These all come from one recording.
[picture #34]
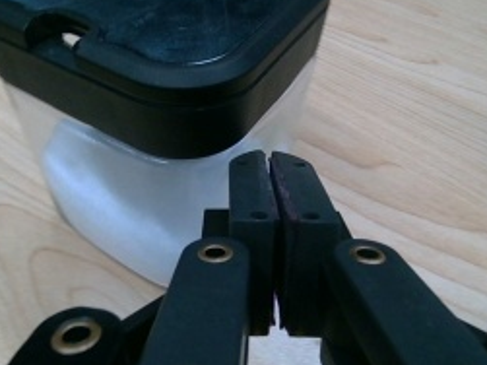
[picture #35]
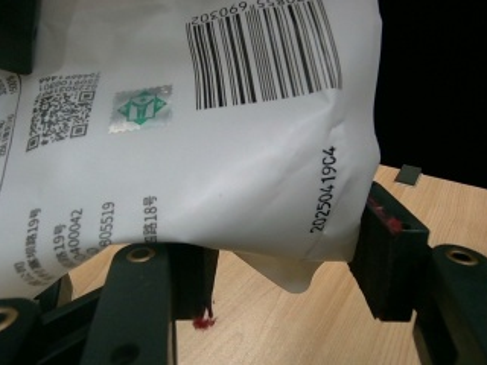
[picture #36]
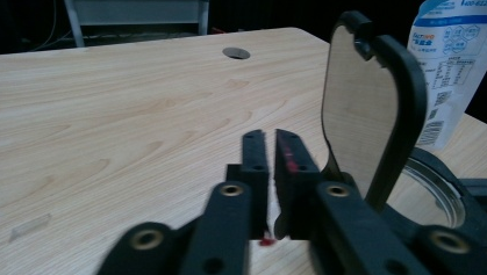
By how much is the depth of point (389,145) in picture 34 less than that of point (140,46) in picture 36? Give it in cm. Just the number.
20.0
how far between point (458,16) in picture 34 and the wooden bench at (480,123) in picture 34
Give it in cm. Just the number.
11.5
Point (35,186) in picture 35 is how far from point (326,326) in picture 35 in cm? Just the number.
17.8
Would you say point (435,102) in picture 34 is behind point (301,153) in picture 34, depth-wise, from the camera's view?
Yep
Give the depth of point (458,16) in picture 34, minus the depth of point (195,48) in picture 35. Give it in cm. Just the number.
21.3
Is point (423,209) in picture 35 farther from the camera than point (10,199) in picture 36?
Yep
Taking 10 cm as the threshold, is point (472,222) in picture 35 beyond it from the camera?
Yep
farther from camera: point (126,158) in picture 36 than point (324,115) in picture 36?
Yep
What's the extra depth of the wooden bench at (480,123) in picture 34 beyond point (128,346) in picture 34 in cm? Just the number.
15.0
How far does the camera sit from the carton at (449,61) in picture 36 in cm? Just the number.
24.6
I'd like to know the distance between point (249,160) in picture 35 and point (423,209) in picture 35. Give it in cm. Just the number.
29.1
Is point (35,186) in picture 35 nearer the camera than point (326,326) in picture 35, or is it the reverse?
point (35,186) in picture 35
